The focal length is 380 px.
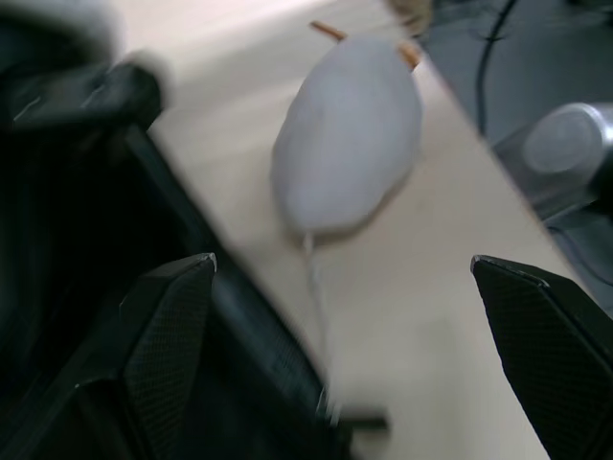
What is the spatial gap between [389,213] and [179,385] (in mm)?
125

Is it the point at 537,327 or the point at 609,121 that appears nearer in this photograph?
the point at 537,327

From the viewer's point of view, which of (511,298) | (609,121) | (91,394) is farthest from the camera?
(609,121)

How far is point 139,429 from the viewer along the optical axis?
0.060m

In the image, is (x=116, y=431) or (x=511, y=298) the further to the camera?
(x=511, y=298)

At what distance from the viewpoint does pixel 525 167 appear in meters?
0.347

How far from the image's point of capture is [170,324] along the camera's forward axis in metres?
0.072

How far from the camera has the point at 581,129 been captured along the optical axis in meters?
0.316

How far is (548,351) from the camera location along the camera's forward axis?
0.070m

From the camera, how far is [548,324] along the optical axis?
0.070m

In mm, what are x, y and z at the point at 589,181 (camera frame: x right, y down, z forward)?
(242, -44, 316)

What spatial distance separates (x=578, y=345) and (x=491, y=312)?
0.031 metres

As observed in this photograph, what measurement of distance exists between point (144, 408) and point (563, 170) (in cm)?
37.1

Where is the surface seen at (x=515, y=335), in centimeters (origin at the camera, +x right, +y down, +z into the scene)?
(4.6, 2.2, 8.1)

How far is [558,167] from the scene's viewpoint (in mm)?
325

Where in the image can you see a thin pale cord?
[311,287]

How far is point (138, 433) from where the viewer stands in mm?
60

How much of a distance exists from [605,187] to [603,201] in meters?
0.016
